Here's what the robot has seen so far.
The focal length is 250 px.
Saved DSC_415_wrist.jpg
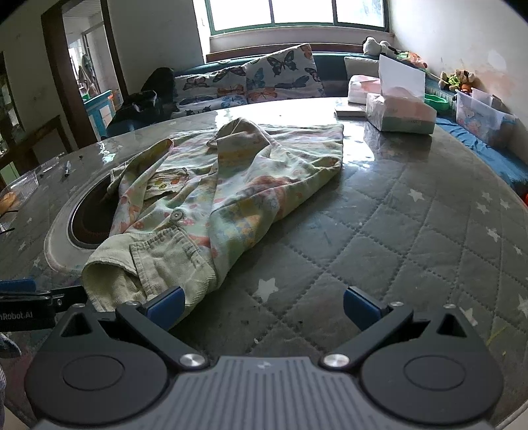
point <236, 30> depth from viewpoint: 2.01m
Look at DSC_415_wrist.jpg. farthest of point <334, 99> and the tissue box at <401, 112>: point <334, 99>
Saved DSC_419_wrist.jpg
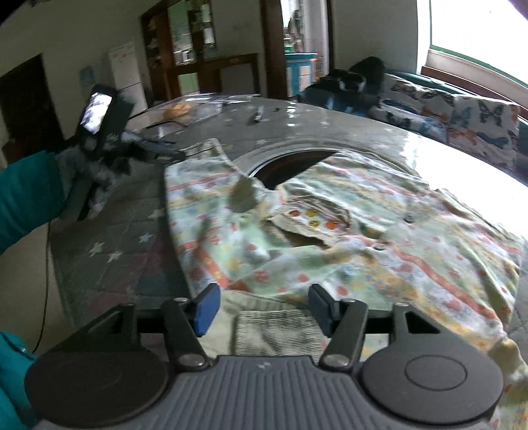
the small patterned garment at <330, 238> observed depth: 0.24m
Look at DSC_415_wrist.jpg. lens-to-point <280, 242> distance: 0.22m
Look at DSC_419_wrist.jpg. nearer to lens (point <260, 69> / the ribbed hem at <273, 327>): the ribbed hem at <273, 327>
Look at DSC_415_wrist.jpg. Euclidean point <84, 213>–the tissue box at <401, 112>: 0.56m
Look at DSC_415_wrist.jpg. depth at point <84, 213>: 0.31m
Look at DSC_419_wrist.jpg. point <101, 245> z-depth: 0.27m
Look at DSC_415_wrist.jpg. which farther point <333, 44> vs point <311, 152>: point <333, 44>
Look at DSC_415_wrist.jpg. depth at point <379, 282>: 0.17m
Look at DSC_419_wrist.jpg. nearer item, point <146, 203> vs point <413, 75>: point <146, 203>
